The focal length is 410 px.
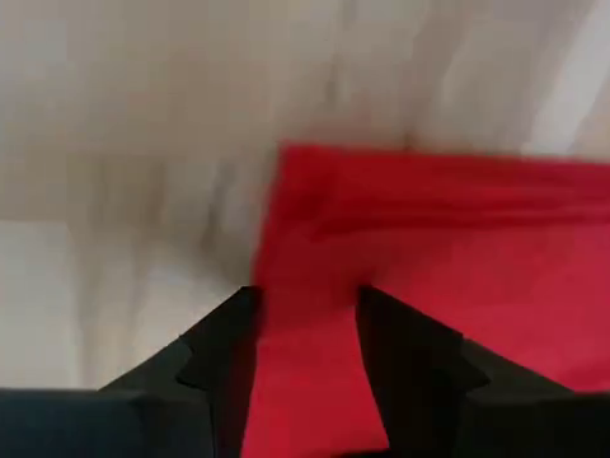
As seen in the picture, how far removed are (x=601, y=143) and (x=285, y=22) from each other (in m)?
0.106

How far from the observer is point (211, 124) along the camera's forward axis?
0.085 meters

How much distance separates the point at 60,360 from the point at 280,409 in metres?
0.069

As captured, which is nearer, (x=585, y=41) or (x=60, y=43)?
(x=60, y=43)

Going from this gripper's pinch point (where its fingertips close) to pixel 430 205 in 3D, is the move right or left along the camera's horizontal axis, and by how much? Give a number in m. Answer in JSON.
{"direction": "right", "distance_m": 0.032}

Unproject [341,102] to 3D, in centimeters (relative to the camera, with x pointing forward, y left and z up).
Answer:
(9.4, -0.8, 2.8)

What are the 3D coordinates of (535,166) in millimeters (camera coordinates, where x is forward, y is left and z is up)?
(119, -64, 17)

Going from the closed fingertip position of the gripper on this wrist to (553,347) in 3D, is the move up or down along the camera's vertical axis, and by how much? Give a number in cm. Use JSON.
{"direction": "down", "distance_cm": 2.4}

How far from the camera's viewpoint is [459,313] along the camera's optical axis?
0.137m

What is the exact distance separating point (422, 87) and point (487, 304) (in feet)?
0.252

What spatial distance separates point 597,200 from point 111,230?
137 mm

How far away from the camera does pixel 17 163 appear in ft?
0.247

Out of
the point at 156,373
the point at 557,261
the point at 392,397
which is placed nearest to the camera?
the point at 156,373

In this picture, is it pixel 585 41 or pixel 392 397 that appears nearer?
pixel 392 397

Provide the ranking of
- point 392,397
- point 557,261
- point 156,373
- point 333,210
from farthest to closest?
point 557,261
point 333,210
point 392,397
point 156,373

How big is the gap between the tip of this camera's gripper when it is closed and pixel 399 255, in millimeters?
30

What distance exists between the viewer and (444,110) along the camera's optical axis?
0.104 m

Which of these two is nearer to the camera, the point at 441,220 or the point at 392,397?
the point at 392,397

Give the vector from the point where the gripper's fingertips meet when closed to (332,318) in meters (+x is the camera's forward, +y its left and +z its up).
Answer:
(0.013, -0.007, -0.006)

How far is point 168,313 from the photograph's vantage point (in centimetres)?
10.6

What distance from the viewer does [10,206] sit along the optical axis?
0.079 m

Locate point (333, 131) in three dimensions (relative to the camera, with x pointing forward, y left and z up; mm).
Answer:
(97, -6, 23)

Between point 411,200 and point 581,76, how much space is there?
5.6 cm

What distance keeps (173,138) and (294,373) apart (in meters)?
0.081

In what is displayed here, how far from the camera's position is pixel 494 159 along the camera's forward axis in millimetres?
115

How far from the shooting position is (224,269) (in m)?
0.105

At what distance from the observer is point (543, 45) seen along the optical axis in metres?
0.105
